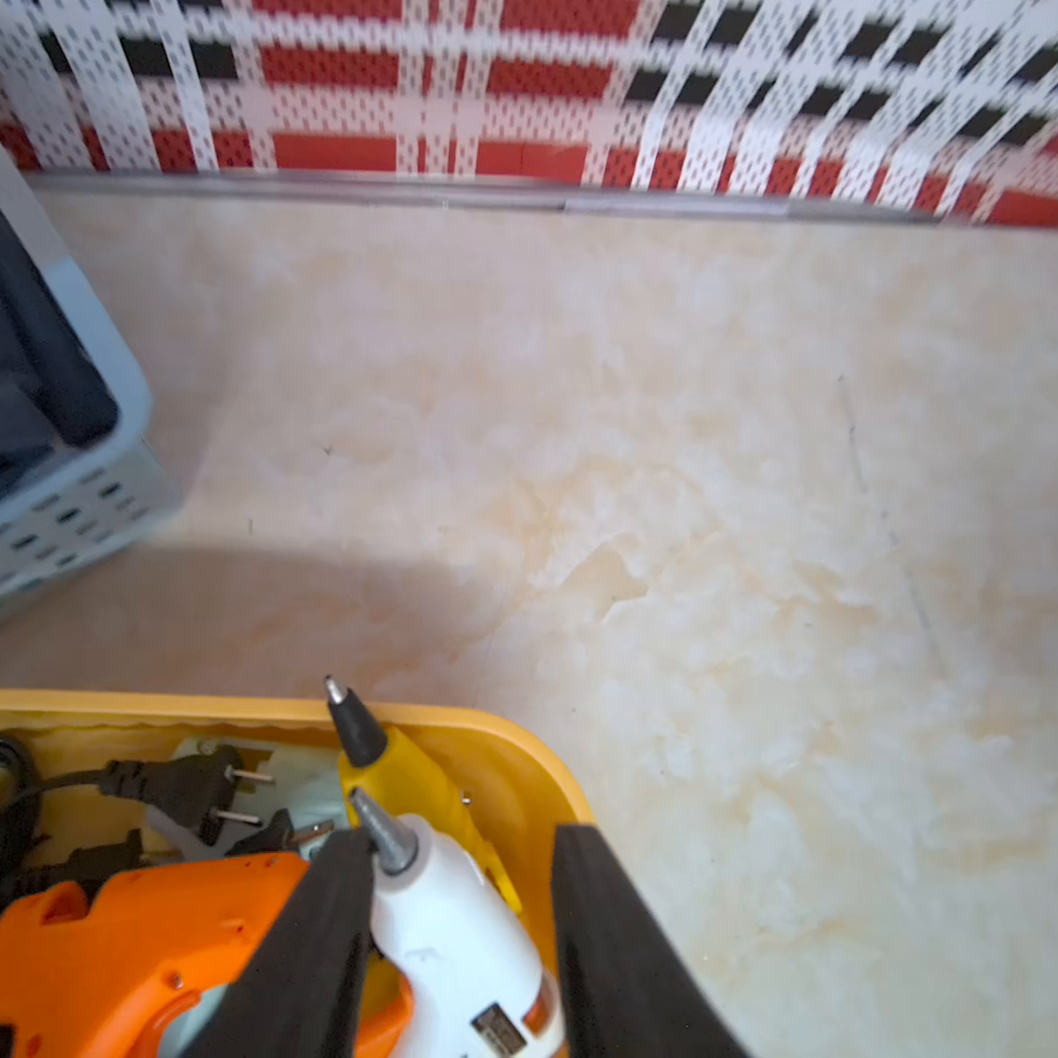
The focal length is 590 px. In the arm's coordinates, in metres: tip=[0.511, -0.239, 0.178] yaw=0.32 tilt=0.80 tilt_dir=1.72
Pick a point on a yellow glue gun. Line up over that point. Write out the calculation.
Yellow glue gun: pixel (399, 770)
Going straight down, the gripper lands at: (420, 815)
Gap right in the image ≈ -0.003 m
Gap up in the image ≈ 0.009 m
Image right, in the arm's axes = (cos(yaw), sin(yaw)) = (cos(0.32), sin(0.32)) = (0.949, 0.315)
Image up, in the arm's axes = (-sin(yaw), cos(yaw)) = (-0.315, 0.949)
Move = gap right × image right + gap up × image up = -0.003 × (0.949, 0.315) + 0.009 × (-0.315, 0.949) = (-0.006, 0.008) m
Target = tip + move = (0.511, -0.239) + (-0.006, 0.008) = (0.505, -0.231) m
Length of the move = √((-0.006)² + 0.008²) = 0.010 m
Lined up already (within 0.02 m)? 0.010 < 0.02, so yes
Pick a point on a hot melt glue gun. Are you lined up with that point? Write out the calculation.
Hot melt glue gun: pixel (455, 924)
Going straight down, the gripper lands at: (420, 815)
Gap right in the image ≈ 0.008 m
Gap up in the image ≈ -0.023 m
Image right, in the arm's axes = (cos(yaw), sin(yaw)) = (cos(0.32), sin(0.32)) = (0.949, 0.315)
Image up, in the arm's axes = (-sin(yaw), cos(yaw)) = (-0.315, 0.949)
Move = gap right × image right + gap up × image up = 0.008 × (0.949, 0.315) + (-0.023) × (-0.315, 0.949) = (0.015, -0.019) m
Target = tip + move = (0.511, -0.239) + (0.015, -0.019) = (0.526, -0.258) m
Length of the move = √(0.015² + (-0.019)²) = 0.024 m
Lined up (within 0.02 m)? 0.024 ≥ 0.02, so no
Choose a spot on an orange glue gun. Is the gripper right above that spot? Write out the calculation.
Orange glue gun: pixel (135, 935)
Going straight down, the gripper lands at: (420, 815)
Gap right in the image ≈ -0.074 m
Gap up in the image ≈ -0.031 m
Image right, in the arm's axes = (cos(yaw), sin(yaw)) = (cos(0.32), sin(0.32)) = (0.949, 0.315)
Image up, in the arm's axes = (-sin(yaw), cos(yaw)) = (-0.315, 0.949)
Move = gap right × image right + gap up × image up = -0.074 × (0.949, 0.315) + (-0.031) × (-0.315, 0.949) = (-0.060, -0.053) m
Target = tip + move = (0.511, -0.239) + (-0.060, -0.053) = (0.451, -0.292) m
Length of the move = √((-0.060)² + (-0.053)²) = 0.080 m
Lined up (within 0.02 m)? 0.080 ≥ 0.02, so no
